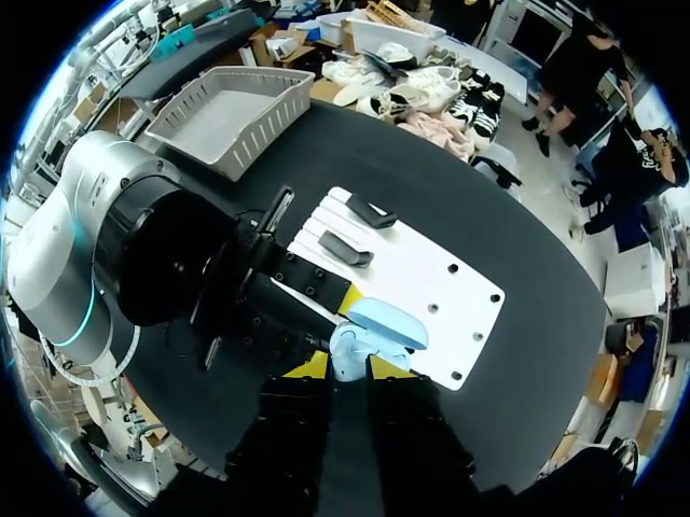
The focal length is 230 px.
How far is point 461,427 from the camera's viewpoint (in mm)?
249

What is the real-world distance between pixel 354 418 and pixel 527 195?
1.700 m

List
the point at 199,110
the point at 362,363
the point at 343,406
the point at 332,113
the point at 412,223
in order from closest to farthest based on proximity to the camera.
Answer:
the point at 362,363
the point at 343,406
the point at 412,223
the point at 332,113
the point at 199,110

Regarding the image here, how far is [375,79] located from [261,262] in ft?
2.899

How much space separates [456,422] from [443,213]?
314 mm

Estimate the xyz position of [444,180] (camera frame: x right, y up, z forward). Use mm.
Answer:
(153, 145, 324)

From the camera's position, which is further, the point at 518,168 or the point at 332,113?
the point at 518,168

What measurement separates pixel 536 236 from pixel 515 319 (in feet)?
0.532

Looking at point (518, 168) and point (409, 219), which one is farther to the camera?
point (518, 168)

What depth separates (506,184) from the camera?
0.899m

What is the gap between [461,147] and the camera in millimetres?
534

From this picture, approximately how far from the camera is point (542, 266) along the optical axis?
0.970 feet

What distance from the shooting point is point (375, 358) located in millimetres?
103

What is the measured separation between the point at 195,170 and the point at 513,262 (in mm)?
592

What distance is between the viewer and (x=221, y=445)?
239mm

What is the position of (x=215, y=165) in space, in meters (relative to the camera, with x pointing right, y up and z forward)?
(-0.189, 0.147, 0.253)

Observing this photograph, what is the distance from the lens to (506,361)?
26.6 cm

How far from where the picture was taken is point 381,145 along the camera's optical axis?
0.338m

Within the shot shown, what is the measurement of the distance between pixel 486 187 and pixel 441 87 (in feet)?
1.998

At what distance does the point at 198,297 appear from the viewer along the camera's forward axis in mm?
114

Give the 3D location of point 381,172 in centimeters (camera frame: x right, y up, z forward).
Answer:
(4.8, 15.0, 32.5)

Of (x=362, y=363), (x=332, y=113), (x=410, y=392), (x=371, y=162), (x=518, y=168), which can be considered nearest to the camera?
(x=410, y=392)

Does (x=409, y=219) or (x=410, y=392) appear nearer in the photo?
(x=410, y=392)
